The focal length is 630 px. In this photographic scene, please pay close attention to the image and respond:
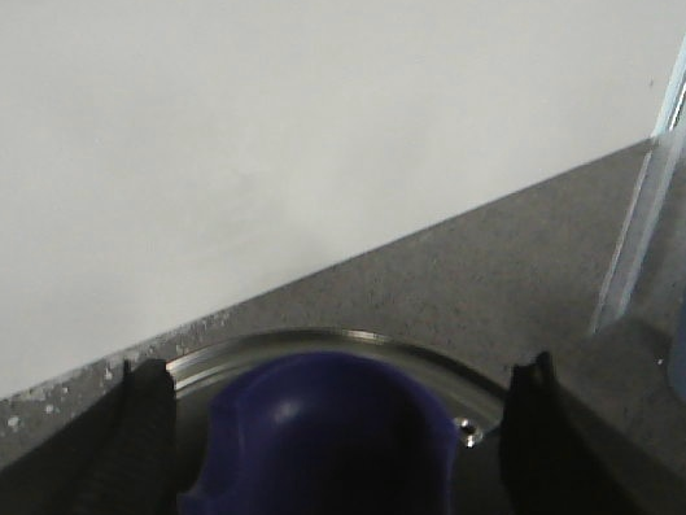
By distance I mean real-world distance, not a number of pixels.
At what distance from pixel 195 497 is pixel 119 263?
283 mm

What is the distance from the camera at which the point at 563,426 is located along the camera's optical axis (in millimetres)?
84

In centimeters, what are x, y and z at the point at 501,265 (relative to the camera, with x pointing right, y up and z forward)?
(12.6, -0.6, 50.9)

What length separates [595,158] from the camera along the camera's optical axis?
0.653 m

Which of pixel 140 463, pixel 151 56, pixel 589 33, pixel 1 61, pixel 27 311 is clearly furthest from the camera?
pixel 589 33

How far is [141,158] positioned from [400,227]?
0.237 metres

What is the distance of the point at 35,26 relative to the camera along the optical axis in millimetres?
295

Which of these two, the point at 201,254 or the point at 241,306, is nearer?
the point at 201,254

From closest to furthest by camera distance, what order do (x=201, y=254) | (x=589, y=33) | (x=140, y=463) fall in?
1. (x=140, y=463)
2. (x=201, y=254)
3. (x=589, y=33)

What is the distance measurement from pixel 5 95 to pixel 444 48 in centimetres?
28.8

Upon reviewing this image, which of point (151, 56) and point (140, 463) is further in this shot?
point (151, 56)

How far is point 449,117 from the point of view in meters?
0.494

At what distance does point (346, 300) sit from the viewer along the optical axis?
0.472m

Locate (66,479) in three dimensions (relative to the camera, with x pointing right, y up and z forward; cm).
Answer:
(-3.1, -2.5, 7.3)

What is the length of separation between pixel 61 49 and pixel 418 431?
0.861ft

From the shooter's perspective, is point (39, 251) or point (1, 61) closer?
point (1, 61)

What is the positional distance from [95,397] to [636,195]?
48.7 cm

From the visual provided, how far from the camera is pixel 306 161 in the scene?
1.426ft

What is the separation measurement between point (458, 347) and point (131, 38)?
0.279m

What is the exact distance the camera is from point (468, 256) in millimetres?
517

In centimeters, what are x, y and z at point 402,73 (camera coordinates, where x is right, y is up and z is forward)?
(4.2, 13.0, 44.3)

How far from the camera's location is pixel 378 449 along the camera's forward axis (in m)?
0.148

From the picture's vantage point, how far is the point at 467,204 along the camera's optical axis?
0.569 metres
